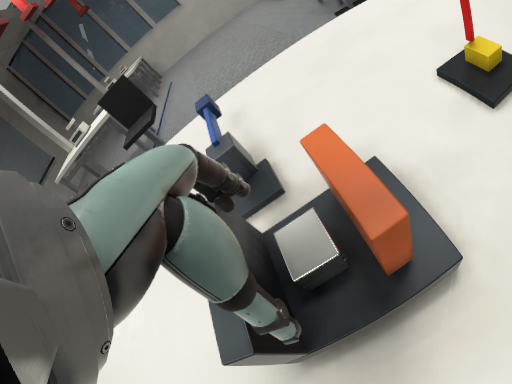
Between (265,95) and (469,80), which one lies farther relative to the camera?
(265,95)

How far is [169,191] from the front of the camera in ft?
0.300

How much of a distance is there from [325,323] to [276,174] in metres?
0.252

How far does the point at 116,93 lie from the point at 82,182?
3.933 metres

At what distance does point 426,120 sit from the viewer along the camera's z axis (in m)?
0.302

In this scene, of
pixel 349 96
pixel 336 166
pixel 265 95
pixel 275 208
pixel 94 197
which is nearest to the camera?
pixel 94 197

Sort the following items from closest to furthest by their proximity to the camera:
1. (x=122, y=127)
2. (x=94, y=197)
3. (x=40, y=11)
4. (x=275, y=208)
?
1. (x=94, y=197)
2. (x=275, y=208)
3. (x=122, y=127)
4. (x=40, y=11)

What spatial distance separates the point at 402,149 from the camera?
30.5 centimetres

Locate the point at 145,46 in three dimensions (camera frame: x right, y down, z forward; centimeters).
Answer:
(-268.2, -353.2, 517.2)

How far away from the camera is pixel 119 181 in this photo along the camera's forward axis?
0.076 m

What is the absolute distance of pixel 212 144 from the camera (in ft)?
1.294

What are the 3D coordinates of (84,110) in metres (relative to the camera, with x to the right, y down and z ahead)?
(-4.628, -2.199, 5.651)

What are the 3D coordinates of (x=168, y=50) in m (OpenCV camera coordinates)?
(-2.148, -3.474, 5.425)

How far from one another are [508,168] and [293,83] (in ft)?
1.492

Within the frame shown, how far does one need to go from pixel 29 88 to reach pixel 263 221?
7.814 metres

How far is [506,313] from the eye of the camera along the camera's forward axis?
141mm

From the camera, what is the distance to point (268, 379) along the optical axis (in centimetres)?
24.4

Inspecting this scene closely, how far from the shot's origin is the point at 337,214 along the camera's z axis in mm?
276

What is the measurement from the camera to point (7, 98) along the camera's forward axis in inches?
85.85

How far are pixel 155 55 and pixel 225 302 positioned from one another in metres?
6.767

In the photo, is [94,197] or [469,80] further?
[469,80]

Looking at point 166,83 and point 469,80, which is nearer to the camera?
point 469,80

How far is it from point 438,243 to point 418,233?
0.076 ft
